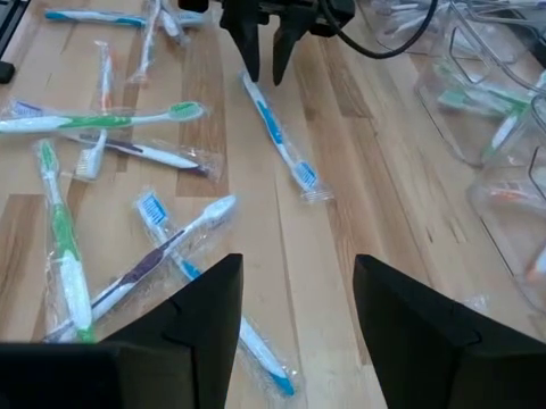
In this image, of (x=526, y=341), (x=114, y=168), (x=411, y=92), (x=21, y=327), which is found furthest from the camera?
(x=411, y=92)

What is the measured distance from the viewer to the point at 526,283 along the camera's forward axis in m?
0.33

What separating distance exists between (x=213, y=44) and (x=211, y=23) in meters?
0.05

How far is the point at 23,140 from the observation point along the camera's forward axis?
32.0cm

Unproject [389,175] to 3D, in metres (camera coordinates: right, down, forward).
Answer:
(0.118, -0.029, 0.379)

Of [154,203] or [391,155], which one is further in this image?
[391,155]

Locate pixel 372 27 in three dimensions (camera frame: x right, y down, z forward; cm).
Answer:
(14.7, -26.1, 55.0)

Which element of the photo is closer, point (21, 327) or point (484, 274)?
point (21, 327)

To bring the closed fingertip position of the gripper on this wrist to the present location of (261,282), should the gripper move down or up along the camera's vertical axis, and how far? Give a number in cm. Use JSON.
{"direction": "down", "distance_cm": 4.1}

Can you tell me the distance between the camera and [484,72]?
1.735 ft

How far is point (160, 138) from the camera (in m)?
0.35

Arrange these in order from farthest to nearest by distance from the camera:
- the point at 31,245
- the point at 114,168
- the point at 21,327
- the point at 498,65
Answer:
the point at 498,65 > the point at 114,168 > the point at 31,245 > the point at 21,327

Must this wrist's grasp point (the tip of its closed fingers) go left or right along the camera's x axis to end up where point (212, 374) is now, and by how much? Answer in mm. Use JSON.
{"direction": "left", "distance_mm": 19}

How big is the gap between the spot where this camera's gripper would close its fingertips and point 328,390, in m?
0.18

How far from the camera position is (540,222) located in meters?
0.37

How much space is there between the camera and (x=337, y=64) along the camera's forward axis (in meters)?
0.48

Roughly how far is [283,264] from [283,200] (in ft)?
0.21

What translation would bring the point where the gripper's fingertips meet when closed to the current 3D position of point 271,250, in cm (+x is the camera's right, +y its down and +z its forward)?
(-0.9, 1.9, 19.3)

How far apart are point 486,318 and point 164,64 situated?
426 mm

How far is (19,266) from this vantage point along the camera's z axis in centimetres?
25.6

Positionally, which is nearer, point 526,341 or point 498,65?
point 526,341

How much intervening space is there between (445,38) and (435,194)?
313 mm

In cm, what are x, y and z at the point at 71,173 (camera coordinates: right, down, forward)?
(-17.2, -2.7, 30.9)

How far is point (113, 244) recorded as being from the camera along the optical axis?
279mm

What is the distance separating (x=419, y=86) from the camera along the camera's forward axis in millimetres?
482

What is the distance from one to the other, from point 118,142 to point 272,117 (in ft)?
0.51

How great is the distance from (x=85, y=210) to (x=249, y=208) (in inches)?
5.25
